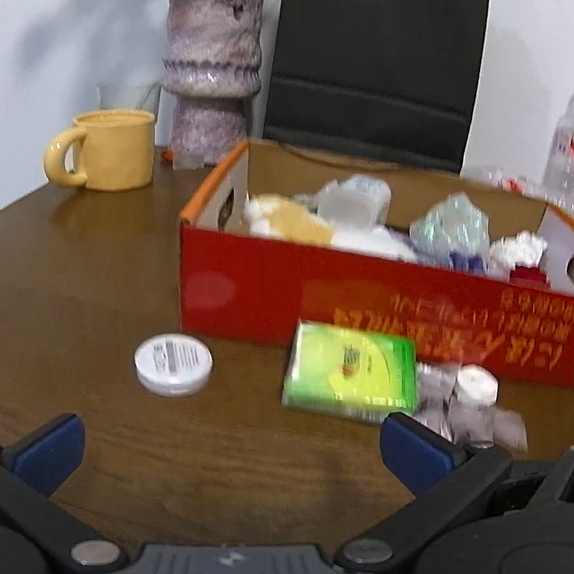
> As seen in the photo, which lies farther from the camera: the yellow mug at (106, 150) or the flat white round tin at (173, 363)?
The yellow mug.
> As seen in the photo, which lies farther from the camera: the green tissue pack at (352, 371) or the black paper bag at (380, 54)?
The black paper bag.
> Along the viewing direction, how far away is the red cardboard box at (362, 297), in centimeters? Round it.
About 24 centimeters.
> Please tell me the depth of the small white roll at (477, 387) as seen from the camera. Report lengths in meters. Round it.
About 0.24 meters.
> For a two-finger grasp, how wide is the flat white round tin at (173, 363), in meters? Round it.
About 0.04 meters.
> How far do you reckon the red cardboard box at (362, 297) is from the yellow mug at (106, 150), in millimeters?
About 343 millimeters.
